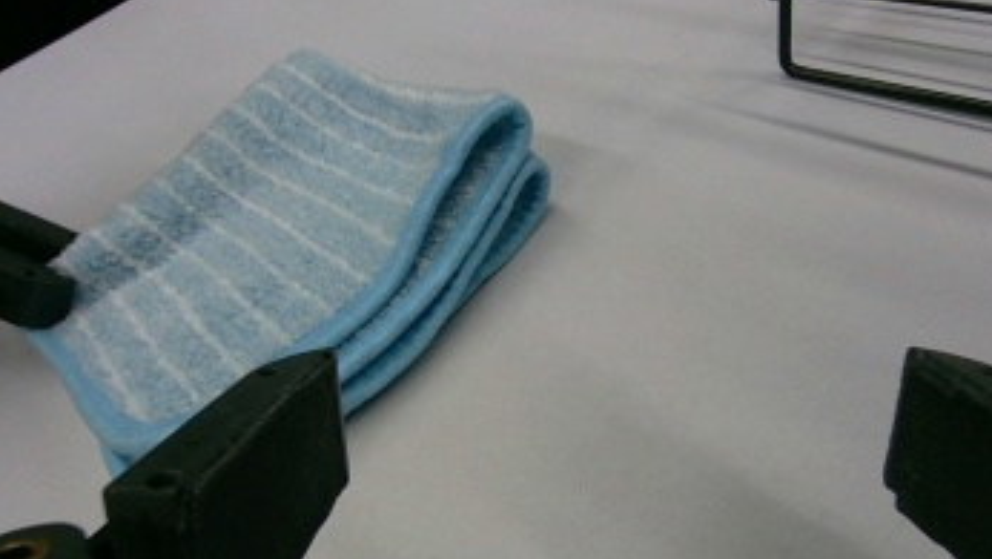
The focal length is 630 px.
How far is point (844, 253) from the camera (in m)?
0.174
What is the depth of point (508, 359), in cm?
18.0
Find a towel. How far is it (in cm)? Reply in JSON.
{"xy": [345, 204], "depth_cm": 21.0}
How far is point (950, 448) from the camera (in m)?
0.081
